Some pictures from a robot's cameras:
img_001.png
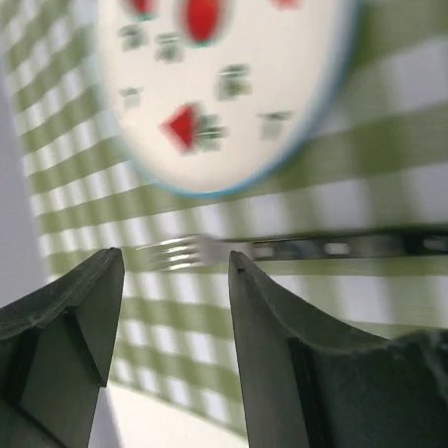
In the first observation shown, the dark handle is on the right.
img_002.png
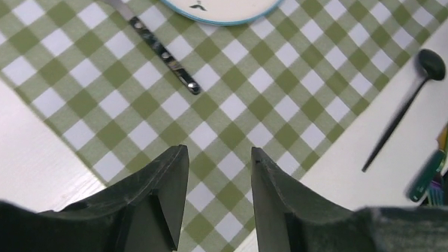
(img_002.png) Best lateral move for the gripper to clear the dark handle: right.
